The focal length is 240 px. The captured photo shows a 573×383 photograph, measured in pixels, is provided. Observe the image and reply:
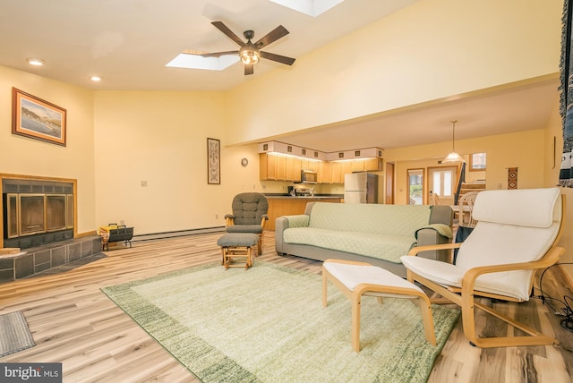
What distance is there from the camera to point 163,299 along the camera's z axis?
221cm

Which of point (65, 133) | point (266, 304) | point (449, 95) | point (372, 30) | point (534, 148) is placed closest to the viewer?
point (266, 304)

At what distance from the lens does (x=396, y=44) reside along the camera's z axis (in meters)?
3.13

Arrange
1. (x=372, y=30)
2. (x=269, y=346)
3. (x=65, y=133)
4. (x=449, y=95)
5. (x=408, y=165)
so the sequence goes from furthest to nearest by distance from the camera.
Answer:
(x=408, y=165) > (x=65, y=133) > (x=372, y=30) > (x=449, y=95) > (x=269, y=346)

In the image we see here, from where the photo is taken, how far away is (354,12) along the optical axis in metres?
3.05

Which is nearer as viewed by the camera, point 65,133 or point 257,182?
point 65,133

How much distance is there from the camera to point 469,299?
4.99ft

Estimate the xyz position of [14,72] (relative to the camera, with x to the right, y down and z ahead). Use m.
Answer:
(-3.74, -1.64, 3.35)

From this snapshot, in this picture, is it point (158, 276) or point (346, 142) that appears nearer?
point (158, 276)

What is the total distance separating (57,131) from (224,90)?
129 inches

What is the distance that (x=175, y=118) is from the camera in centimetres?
537

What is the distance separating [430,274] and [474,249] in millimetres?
662

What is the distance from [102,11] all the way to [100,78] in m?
1.96

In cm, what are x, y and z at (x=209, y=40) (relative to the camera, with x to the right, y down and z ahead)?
(-109, -212, 343)

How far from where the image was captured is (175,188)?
5.38m

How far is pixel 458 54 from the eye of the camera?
271 centimetres

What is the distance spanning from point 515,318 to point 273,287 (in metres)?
2.01

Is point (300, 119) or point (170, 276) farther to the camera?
point (300, 119)

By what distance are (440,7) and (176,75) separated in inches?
161

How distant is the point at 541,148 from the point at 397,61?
4784 mm

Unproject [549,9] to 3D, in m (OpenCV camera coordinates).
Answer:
(2.41, -1.67, 2.23)

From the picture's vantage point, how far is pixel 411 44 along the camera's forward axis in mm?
3012

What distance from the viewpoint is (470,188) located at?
6.77 metres
